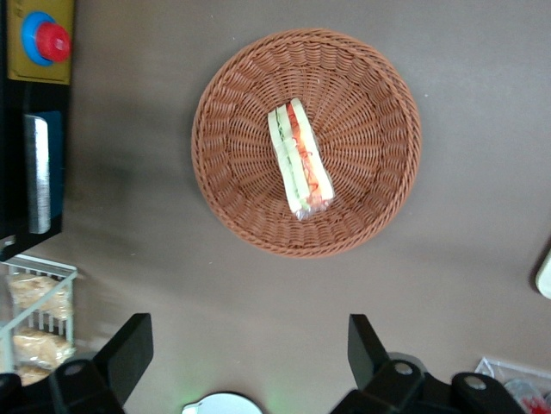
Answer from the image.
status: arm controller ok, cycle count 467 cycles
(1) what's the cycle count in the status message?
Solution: 467 cycles
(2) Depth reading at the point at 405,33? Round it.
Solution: Somewhere near 17 inches.
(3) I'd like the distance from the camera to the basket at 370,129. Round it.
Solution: Its depth is about 18 inches.
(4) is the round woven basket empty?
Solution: no, there's something in it
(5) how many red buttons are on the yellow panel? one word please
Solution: one
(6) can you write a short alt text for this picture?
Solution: a wrapped sandwich in a round wicker basket on a grey surface, seen from above.
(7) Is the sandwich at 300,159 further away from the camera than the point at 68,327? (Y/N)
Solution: N
